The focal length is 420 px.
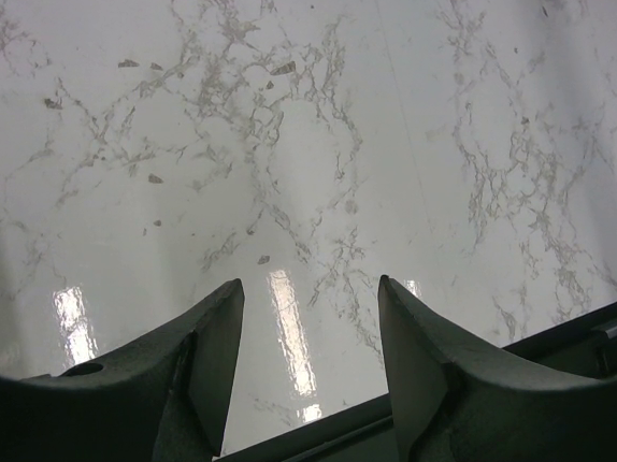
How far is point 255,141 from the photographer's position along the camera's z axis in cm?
35.3

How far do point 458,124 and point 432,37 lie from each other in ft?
0.310

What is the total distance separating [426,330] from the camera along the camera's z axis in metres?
0.095

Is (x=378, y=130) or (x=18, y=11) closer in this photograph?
(x=18, y=11)

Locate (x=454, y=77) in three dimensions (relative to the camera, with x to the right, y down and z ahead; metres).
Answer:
(0.152, -0.160, 0.439)

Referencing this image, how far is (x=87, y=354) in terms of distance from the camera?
0.954 feet

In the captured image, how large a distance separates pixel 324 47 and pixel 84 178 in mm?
234

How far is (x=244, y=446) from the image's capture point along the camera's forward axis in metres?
0.321

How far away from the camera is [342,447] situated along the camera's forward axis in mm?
348

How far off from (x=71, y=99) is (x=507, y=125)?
0.420 metres

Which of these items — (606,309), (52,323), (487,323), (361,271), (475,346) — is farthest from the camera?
(606,309)

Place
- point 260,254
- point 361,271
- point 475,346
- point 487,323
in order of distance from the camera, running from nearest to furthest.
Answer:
point 475,346, point 260,254, point 361,271, point 487,323

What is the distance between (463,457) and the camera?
2.63 inches

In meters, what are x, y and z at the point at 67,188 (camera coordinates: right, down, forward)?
(-0.171, -0.030, 0.299)

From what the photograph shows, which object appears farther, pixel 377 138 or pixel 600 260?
pixel 600 260

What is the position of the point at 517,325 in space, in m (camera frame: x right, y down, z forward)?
(0.217, 0.098, 0.431)

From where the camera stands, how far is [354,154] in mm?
385

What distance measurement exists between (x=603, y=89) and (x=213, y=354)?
2.019 ft

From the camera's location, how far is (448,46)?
441 mm

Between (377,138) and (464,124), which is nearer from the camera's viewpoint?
(377,138)

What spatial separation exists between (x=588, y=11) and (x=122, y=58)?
22.18 inches

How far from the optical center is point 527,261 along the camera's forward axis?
17.54 inches
